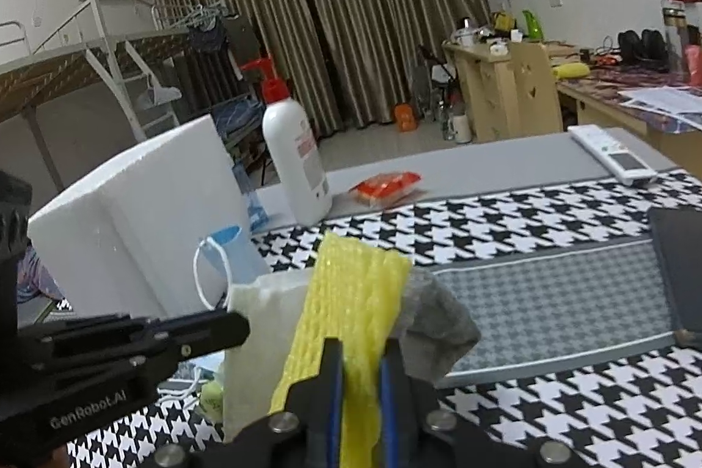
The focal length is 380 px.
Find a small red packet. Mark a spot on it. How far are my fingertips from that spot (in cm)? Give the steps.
Where the fingertips would meet: pixel (362, 355), depth ~ 12.9 cm
Small red packet: pixel (384, 190), depth ~ 40.8 cm
Ahead = object depth - fingertip depth = 40.8 - 12.9 = 27.9 cm
Right of the fingertips ~ 2.6 cm
Down from the fingertips ~ -10.4 cm
Total distance = sqrt(ahead**2 + right**2 + down**2) = sqrt(27.9**2 + 2.6**2 + (-10.4)**2) = 29.9 cm
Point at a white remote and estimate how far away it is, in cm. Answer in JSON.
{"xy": [605, 149], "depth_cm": 37.0}
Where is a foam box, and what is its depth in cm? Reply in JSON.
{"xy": [116, 240], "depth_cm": 24.0}
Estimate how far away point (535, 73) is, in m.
0.910
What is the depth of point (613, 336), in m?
0.194
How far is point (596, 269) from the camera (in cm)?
24.6
